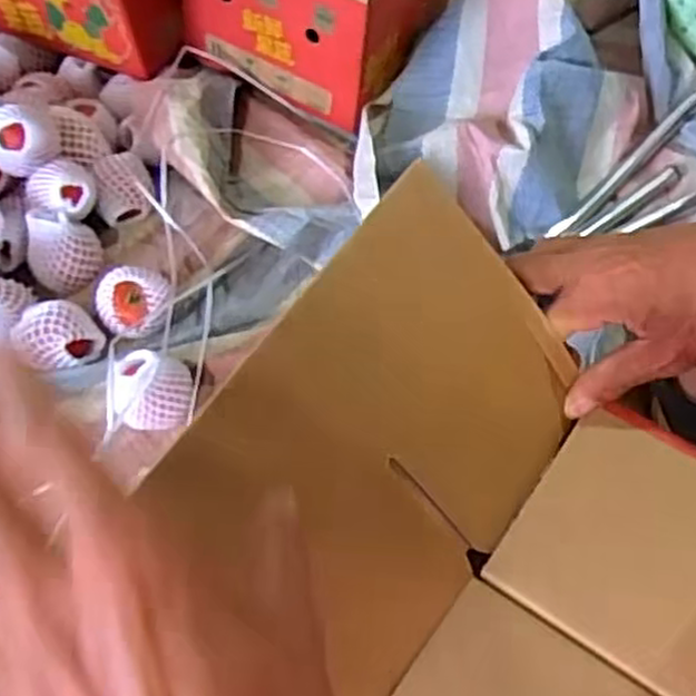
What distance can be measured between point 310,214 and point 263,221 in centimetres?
5.2

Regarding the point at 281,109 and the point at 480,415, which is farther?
the point at 281,109

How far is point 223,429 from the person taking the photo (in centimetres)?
34.3

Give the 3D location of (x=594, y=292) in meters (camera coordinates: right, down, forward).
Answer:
(0.127, -0.029, 0.426)

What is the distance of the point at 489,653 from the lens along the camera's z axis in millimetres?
407

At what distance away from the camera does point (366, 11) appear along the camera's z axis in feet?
2.96

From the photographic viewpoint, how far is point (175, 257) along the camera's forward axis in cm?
94.1

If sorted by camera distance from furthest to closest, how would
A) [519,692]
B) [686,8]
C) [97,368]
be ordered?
[686,8] → [97,368] → [519,692]

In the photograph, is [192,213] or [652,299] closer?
[652,299]

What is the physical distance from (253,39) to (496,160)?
34.1 centimetres

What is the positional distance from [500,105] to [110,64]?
1.577ft

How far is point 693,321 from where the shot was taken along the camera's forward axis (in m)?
0.42

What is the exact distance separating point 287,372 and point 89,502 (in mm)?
148

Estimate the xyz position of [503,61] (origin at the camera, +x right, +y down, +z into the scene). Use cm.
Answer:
(18.7, -34.4, 98.9)

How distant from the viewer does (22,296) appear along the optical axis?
87.8 cm

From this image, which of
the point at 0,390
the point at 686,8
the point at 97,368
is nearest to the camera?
the point at 0,390

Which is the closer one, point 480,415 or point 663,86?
point 480,415

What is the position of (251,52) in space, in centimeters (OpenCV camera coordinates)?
(-11.8, -36.1, 102.0)

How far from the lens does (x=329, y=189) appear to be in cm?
95.9

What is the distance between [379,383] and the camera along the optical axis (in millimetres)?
399

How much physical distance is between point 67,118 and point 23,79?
9.4 cm

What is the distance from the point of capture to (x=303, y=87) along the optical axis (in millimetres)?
1017

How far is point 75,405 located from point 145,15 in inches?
18.21
